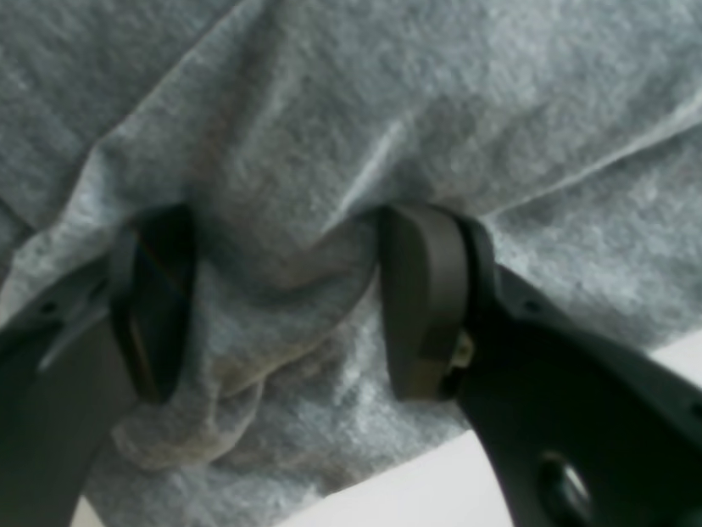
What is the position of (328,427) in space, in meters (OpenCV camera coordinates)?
(-0.006, 0.043, 0.122)

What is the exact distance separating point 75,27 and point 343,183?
0.070 meters

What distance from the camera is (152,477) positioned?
117mm

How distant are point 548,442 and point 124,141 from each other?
98 millimetres

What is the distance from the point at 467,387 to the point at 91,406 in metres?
0.071

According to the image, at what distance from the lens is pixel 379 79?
0.089 meters

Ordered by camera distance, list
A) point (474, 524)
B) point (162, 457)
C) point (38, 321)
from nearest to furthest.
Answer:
point (38, 321) < point (162, 457) < point (474, 524)

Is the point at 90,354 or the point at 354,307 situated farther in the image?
the point at 354,307

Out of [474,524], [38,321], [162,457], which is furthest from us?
[474,524]

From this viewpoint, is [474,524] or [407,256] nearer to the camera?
[407,256]

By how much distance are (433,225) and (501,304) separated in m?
0.018

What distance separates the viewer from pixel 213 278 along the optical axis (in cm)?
10.6

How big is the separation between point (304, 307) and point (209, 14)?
6.8cm

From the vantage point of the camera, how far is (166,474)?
0.118 m

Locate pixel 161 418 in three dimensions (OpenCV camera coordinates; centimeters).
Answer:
(-4.5, 3.7, 10.6)

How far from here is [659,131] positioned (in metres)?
0.103

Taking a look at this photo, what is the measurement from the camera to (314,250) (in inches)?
4.01

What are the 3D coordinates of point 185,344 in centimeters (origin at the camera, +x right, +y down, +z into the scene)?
(-3.8, 1.9, 10.3)

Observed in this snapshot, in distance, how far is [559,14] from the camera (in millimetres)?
92

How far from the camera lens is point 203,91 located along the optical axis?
0.304 ft

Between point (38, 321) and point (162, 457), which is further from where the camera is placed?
point (162, 457)

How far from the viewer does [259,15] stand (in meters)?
0.089
